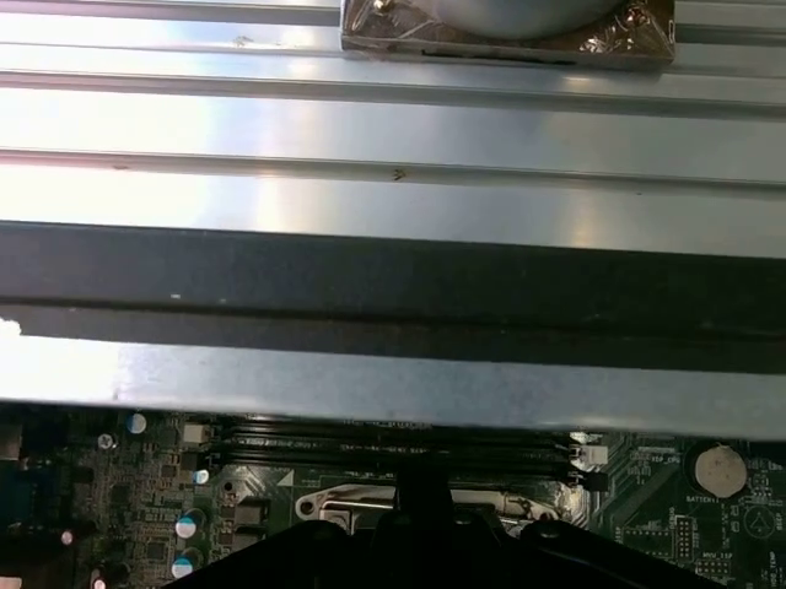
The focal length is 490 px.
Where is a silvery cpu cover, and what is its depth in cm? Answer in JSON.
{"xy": [609, 33], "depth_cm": 23.0}
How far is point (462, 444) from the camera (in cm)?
19.2
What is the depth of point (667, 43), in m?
0.231
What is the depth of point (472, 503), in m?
0.188
